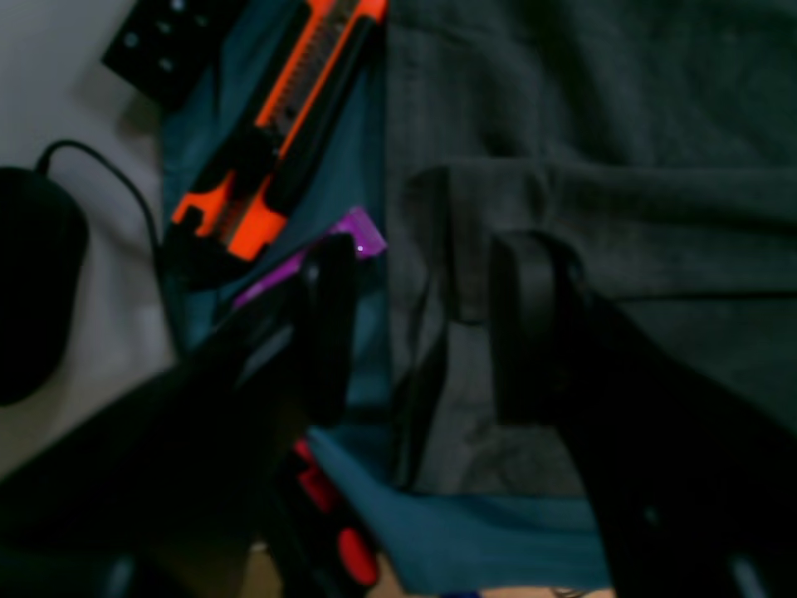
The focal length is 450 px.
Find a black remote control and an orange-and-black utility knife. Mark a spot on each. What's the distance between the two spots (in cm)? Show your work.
Black remote control: pixel (161, 52), depth ≈ 19.3 cm
Orange-and-black utility knife: pixel (242, 198), depth ≈ 18.9 cm
Gap across the image ≈ 7.4 cm
Depth gap = 19.3 - 18.9 = 0.4 cm
Total distance = √(gap across the image² + depth gap²) = √(7.4² + 0.4²) = 7.4 cm
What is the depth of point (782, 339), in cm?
18.9
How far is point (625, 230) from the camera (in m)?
0.192
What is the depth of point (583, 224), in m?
0.194
